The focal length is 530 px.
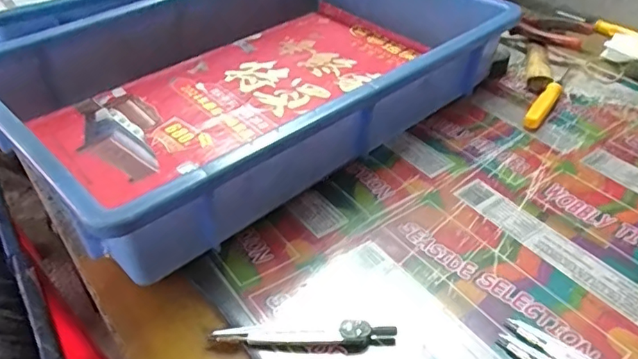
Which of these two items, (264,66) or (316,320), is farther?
(264,66)

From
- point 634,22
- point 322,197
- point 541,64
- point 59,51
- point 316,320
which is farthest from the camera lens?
point 634,22

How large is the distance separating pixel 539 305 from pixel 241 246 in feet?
0.67

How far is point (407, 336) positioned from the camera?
12.76 inches

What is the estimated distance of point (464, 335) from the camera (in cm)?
32.5

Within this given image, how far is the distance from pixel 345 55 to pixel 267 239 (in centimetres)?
29.1

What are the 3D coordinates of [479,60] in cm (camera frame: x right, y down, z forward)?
(14.7, -10.9, 49.2)

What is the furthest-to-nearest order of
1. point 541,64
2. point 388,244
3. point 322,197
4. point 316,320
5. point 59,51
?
point 541,64 → point 59,51 → point 322,197 → point 388,244 → point 316,320

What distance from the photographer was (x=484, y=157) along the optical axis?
457 millimetres

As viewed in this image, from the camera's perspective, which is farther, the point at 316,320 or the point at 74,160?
the point at 74,160

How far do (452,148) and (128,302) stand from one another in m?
0.29

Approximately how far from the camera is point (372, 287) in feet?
1.14

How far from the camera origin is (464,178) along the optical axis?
43.6cm

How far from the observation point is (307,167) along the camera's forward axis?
1.298 feet

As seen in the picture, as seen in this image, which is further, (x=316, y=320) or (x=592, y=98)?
(x=592, y=98)

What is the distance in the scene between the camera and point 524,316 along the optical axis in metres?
0.34

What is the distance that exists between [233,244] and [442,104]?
244 mm

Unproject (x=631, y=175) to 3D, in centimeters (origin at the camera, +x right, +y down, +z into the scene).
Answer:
(25.4, -0.3, 43.6)

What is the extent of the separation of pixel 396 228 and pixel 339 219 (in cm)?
4.3

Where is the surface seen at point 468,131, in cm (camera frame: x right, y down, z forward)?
(13.6, -4.4, 48.7)

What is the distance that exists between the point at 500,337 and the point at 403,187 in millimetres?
148

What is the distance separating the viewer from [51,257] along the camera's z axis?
1.20 meters

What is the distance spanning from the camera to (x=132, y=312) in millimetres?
345
